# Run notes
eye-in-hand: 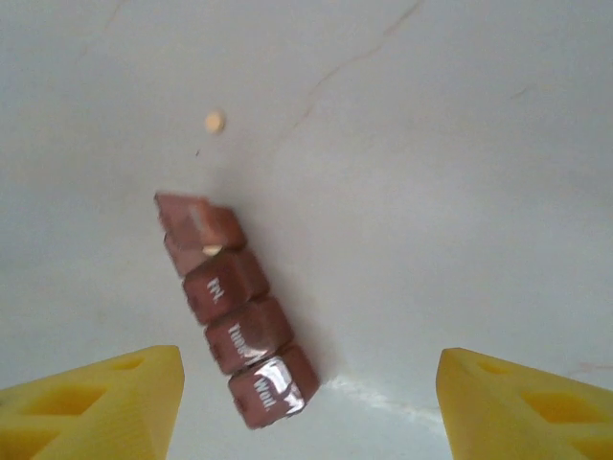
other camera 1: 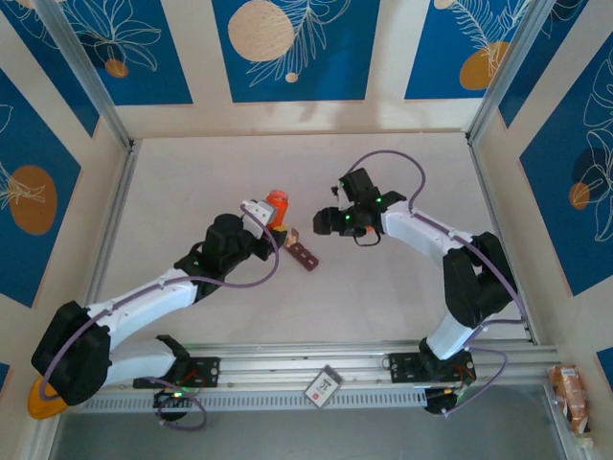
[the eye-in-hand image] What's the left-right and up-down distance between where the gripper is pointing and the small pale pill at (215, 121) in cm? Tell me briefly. I'd say 5.4 centimetres left and 3.1 centimetres up.
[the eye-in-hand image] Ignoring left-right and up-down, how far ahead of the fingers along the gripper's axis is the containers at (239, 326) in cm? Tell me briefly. About 7.4 centimetres along the axis.
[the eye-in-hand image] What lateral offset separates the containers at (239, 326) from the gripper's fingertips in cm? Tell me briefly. 3.4 centimetres left.
